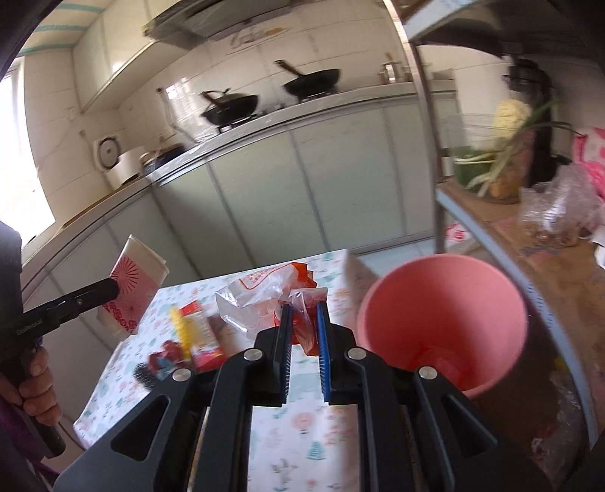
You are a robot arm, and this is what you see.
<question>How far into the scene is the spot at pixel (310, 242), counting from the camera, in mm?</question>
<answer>I'd say 1150 millimeters.</answer>
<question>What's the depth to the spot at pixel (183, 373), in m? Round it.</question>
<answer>Its depth is about 0.06 meters.</answer>
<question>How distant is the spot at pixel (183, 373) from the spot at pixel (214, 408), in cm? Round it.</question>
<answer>They're about 2 centimeters apart.</answer>
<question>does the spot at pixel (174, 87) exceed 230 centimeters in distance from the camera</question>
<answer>No</answer>
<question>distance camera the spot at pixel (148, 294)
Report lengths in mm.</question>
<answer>About 170 millimeters from the camera.</answer>
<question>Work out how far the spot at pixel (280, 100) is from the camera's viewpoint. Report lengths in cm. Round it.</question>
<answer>125 centimeters from the camera.</answer>
